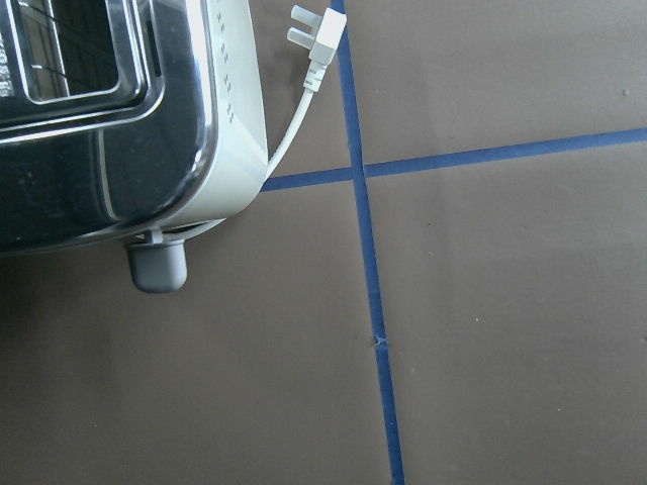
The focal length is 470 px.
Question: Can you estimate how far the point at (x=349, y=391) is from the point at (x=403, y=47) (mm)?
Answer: 265 mm

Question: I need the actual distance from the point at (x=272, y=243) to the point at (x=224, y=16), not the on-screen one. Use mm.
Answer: 176 mm

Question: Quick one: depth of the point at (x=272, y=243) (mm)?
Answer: 360 mm

